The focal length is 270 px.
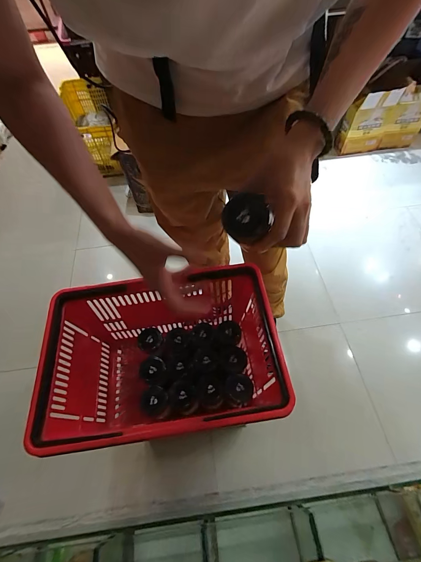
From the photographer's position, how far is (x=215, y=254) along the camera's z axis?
91.2 centimetres

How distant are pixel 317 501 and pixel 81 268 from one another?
1.44 metres

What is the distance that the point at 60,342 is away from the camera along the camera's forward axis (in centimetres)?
58.2

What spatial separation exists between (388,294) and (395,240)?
313mm

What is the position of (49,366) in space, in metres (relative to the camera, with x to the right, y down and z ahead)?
(-0.320, 0.170, 0.538)

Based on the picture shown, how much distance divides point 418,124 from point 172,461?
93.60 inches

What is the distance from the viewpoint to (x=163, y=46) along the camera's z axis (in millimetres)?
253

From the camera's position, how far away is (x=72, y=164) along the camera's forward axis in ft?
1.22

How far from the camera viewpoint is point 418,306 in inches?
57.94

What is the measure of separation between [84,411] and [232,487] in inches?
23.94

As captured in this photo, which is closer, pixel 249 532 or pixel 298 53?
pixel 298 53

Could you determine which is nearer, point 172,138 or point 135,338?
point 172,138

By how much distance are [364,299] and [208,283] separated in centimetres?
134.6

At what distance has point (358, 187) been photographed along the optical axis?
1.86 meters

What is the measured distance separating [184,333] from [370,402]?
0.83 m

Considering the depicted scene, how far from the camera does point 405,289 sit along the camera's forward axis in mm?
1501

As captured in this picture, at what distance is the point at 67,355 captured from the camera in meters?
0.60

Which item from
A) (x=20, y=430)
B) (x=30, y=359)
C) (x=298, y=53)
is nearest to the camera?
(x=298, y=53)

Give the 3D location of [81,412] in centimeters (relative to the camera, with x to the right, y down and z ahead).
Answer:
(-28.6, 29.1, 60.0)

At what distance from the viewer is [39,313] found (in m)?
1.95

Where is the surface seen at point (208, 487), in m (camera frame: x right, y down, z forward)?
(-0.006, 0.687, 0.904)

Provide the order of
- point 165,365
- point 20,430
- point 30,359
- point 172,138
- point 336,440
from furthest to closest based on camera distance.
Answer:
point 30,359 > point 20,430 > point 336,440 > point 165,365 > point 172,138

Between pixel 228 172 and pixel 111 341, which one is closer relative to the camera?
pixel 228 172
